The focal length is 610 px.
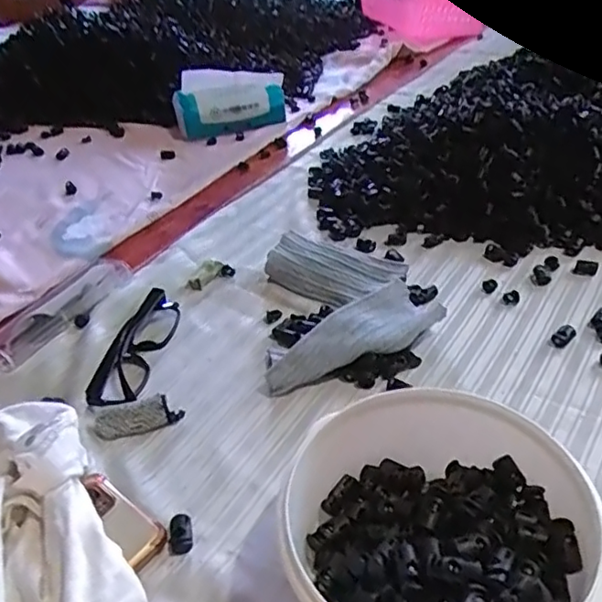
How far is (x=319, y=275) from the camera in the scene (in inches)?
23.24

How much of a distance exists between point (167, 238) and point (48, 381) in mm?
264

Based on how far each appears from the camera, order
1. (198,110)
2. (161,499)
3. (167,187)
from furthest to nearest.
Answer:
(198,110)
(167,187)
(161,499)

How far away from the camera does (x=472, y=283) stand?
58.0 centimetres

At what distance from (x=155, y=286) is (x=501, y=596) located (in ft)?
1.365

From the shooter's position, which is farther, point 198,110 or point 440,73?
point 440,73

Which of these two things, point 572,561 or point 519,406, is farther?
point 519,406

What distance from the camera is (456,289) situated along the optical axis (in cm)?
57.4

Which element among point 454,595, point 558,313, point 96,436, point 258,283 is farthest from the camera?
point 258,283

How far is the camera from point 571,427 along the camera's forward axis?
1.431 ft

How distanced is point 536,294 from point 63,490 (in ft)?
1.400

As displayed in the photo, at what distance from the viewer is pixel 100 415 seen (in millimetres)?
486

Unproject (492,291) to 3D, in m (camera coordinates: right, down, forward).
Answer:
(0.180, -0.009, 0.568)

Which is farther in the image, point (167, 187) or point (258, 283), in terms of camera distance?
point (167, 187)

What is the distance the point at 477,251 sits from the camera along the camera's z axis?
2.042 ft

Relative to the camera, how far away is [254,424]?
471 mm

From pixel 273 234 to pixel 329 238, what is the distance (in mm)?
74

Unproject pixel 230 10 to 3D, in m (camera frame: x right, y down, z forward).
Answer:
(-0.141, -0.577, 1.204)

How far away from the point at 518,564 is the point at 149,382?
326 mm

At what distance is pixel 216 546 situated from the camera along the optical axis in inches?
15.31

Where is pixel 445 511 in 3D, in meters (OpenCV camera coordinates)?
(0.084, 0.123, 0.353)

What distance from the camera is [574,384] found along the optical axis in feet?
1.539

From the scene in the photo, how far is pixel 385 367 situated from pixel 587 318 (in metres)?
0.188
